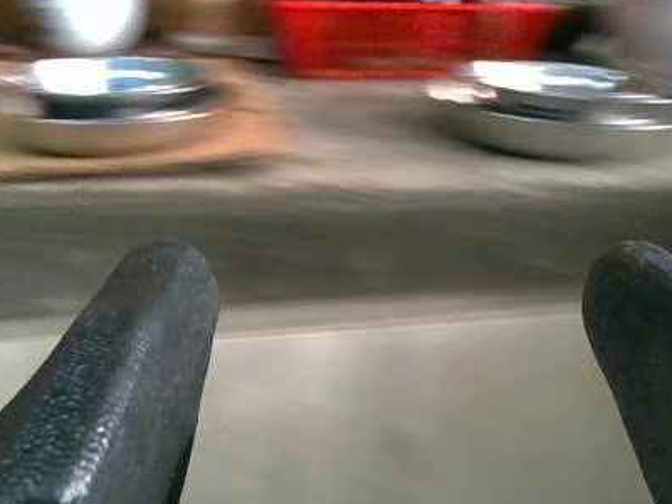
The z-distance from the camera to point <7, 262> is 39.2 cm.
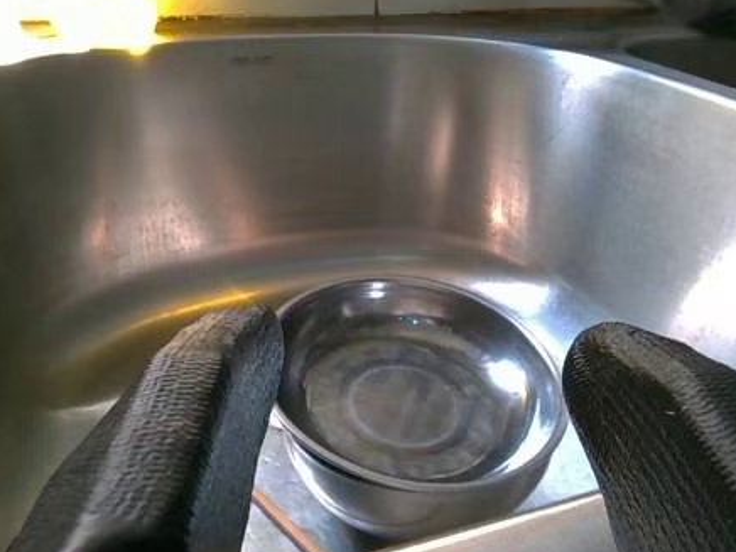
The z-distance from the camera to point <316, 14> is 56.4 cm.
